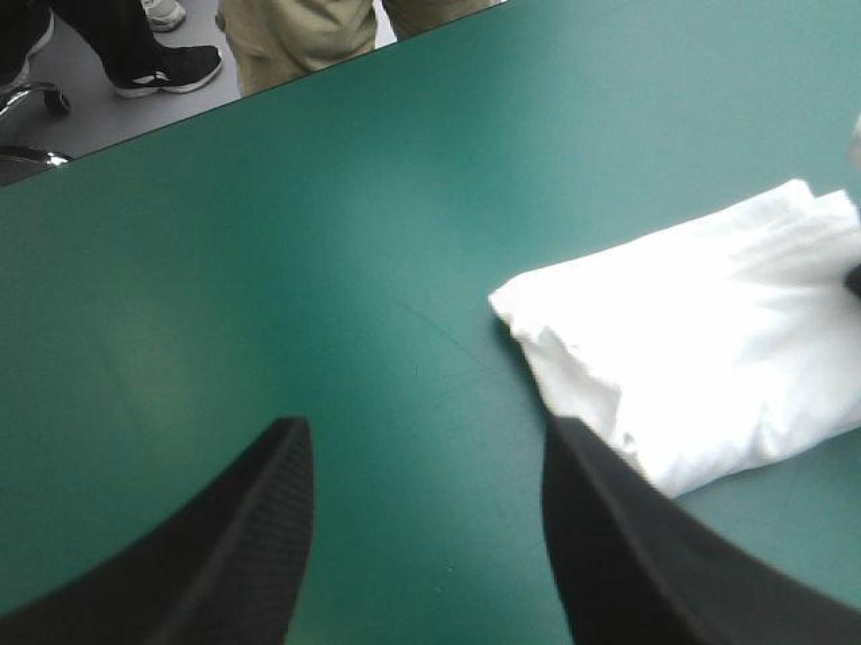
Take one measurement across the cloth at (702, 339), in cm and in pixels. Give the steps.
Real size ≈ 16.7 cm
Endpoints: (664, 229), (746, 468)
Size in the image = √((746 - 664)² + (468 - 229)²) = 253 px
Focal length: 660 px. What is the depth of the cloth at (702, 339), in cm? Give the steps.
Depth = focal length · real size / size in the image = 660 · 16.7 / 253 = 43.6 cm
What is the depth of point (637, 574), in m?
0.074
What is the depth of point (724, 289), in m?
0.453
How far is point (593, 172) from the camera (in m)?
0.508
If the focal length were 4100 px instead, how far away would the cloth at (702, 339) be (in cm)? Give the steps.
Depth = focal length · real size / size in the image = 4100 · 16.7 / 253 = 270.6 cm
